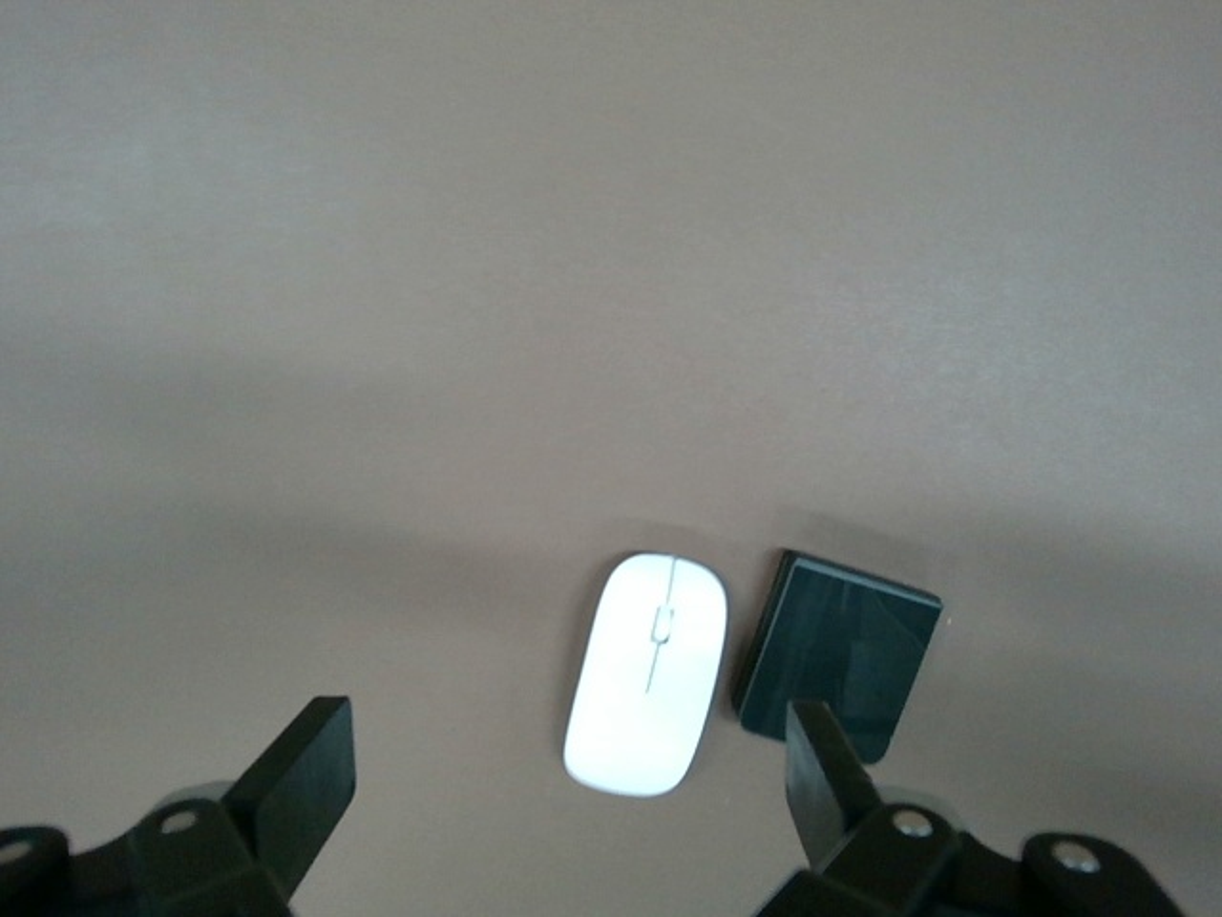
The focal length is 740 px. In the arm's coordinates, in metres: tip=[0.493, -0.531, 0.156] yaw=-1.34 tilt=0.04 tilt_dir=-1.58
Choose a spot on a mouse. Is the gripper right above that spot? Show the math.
Mouse: pixel (655, 644)
Going straight down, the gripper lands at: (578, 570)
Gap right in the image ≈ 0.032 m
Gap up in the image ≈ -0.028 m
Image right, in the arm's axes = (cos(yaw), sin(yaw)) = (cos(-1.34), sin(-1.34)) = (0.229, -0.973)
Image up, in the arm's axes = (-sin(yaw), cos(yaw)) = (0.973, 0.229)
Move = gap right × image right + gap up × image up = 0.032 × (0.229, -0.973) + (-0.028) × (0.973, 0.229) = (-0.020, -0.038) m
Target = tip + move = (0.493, -0.531) + (-0.020, -0.038) = (0.473, -0.569) m
Distance to move = √((-0.020)² + (-0.038)²) = 0.043 m
Lined up (within 0.02 m)? 0.043 ≥ 0.02, so no
